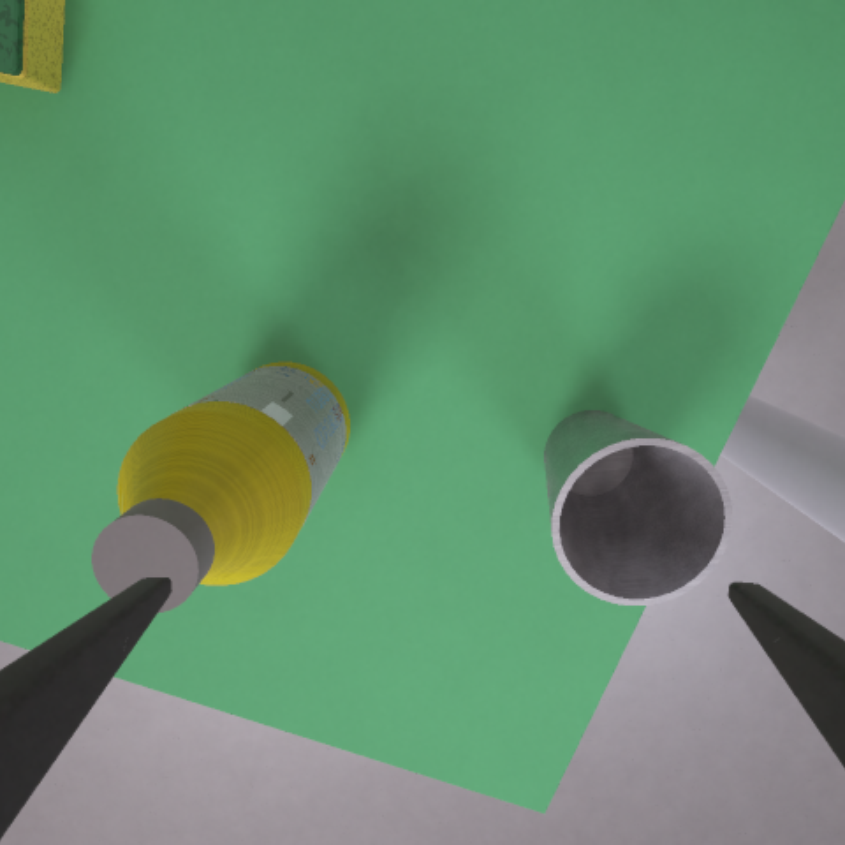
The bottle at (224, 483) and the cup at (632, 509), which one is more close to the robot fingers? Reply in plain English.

Checking the bottle at (224, 483) against the cup at (632, 509), the one nearer my gripper is the bottle.

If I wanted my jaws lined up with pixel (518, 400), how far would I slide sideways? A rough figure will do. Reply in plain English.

In the left-right direction, pixel (518, 400) is displaced from the claw by 36mm right.

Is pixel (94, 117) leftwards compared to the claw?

yes

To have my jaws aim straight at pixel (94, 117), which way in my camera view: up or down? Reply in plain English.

As shown by the wrist cam, the gripper reaches pixel (94, 117) in aim by moving up.

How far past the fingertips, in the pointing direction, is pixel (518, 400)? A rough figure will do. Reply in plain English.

The gripper's remaining advance to be level with pixel (518, 400) is 229mm.

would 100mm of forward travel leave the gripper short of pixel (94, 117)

yes

